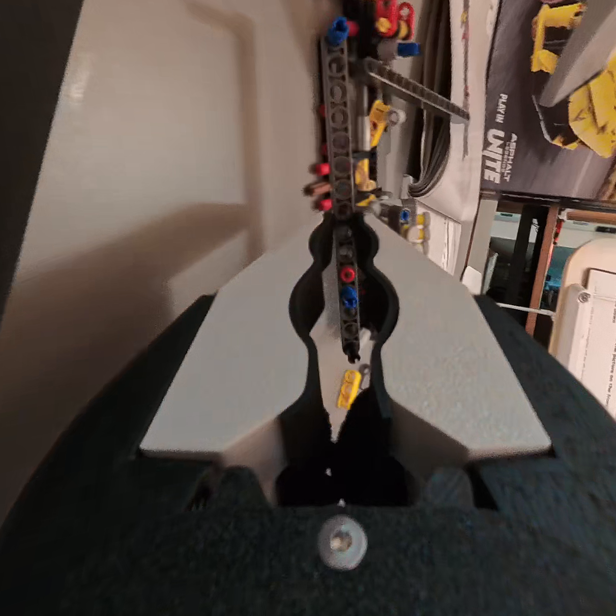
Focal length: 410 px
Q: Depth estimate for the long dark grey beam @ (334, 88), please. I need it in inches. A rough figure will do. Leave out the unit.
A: 5
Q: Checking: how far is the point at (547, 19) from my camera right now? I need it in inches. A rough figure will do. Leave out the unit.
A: 14
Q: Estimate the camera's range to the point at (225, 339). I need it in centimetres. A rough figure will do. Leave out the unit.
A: 9
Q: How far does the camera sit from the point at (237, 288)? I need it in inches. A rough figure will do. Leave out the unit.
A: 4
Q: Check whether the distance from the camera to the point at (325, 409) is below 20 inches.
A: yes
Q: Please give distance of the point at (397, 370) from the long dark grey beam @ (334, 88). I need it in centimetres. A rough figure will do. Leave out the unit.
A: 10
